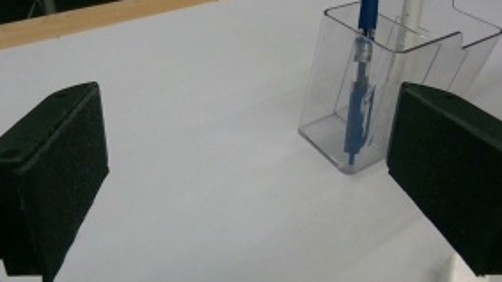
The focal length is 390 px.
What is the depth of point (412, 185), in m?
0.10
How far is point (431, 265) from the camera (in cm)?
22.8
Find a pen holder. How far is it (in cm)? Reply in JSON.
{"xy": [435, 55], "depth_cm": 23.5}
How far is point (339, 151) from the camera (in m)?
0.28
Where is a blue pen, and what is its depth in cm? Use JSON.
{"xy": [362, 91], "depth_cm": 24.1}
